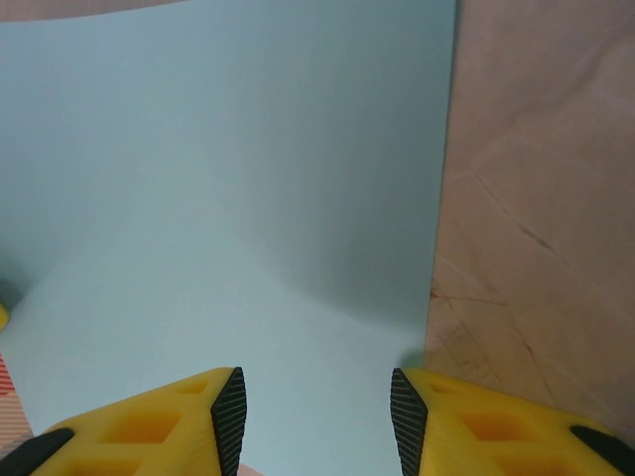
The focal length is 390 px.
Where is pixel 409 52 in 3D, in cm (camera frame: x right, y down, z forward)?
(1.5, -3.0, 6.1)

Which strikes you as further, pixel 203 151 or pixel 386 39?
pixel 203 151

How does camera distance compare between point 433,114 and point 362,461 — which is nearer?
point 433,114

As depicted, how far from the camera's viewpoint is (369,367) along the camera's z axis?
3.86 inches

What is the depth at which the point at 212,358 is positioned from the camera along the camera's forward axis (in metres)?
0.135

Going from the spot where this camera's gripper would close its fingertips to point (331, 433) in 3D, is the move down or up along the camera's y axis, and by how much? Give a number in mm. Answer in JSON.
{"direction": "down", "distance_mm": 25}

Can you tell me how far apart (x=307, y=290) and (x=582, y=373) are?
6.1cm

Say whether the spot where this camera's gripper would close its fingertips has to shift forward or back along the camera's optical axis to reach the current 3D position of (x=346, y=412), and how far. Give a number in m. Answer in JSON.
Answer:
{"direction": "forward", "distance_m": 0.018}

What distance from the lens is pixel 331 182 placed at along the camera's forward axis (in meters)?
0.083

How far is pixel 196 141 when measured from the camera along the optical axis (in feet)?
0.350

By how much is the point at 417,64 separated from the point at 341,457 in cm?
11.4

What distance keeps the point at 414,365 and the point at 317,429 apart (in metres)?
0.054

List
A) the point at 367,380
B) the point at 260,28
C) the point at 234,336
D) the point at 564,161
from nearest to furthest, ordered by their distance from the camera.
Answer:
1. the point at 564,161
2. the point at 260,28
3. the point at 367,380
4. the point at 234,336

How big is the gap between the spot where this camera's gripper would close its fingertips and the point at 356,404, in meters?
0.020

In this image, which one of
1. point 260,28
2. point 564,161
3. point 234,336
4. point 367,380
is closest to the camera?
point 564,161

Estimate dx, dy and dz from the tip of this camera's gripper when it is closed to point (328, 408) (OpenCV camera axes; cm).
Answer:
(0.3, 1.5, 2.3)

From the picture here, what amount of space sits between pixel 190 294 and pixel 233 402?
5.6cm

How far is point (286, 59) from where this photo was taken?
7.8 cm

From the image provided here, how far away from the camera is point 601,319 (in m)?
0.057

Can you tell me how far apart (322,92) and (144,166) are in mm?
71

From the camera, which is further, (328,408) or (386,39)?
(328,408)

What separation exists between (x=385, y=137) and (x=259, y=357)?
0.084 metres

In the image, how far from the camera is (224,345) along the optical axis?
0.130 metres

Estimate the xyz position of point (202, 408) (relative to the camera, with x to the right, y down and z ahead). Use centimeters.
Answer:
(-2.0, 3.0, 6.9)

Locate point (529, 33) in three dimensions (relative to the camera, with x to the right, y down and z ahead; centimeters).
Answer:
(2.8, -2.7, 5.0)

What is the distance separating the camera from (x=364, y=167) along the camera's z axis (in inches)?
2.99

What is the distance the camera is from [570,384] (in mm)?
64
